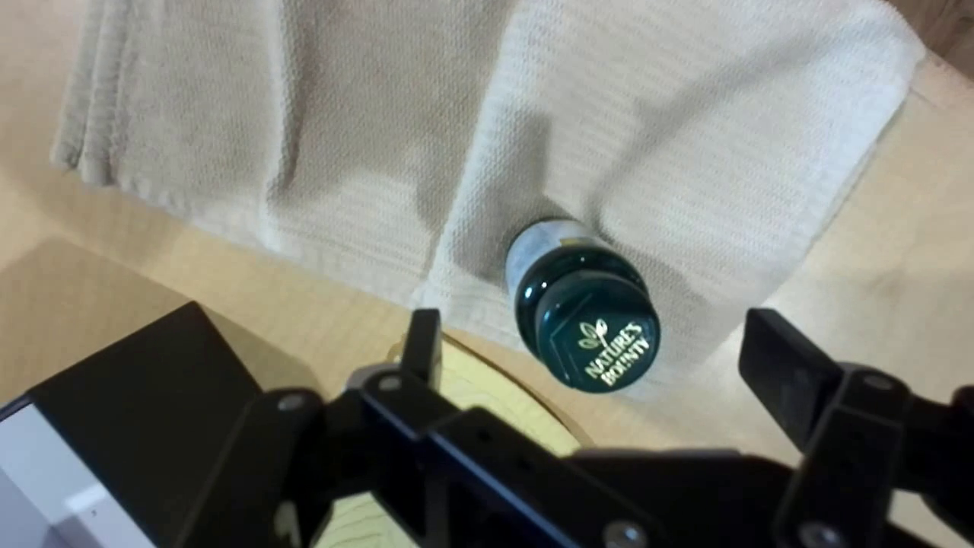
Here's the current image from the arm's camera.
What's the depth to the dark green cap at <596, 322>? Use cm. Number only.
19.5

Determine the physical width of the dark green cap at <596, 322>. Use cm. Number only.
4.3

